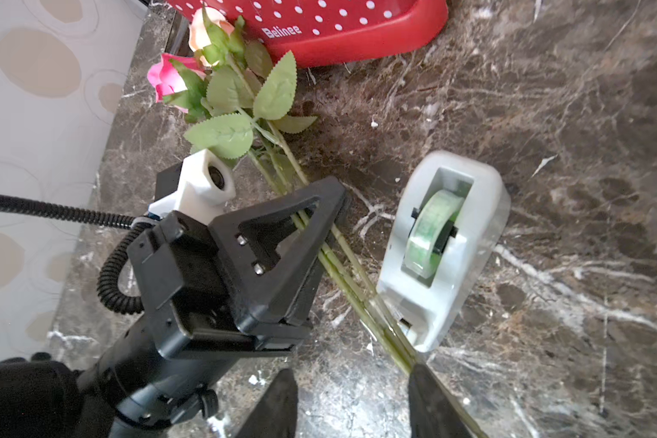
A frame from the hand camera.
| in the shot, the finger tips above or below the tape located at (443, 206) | below |
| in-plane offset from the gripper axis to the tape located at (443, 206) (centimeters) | right 5.1, up 2.1 |
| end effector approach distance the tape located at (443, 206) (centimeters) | 8.7 |
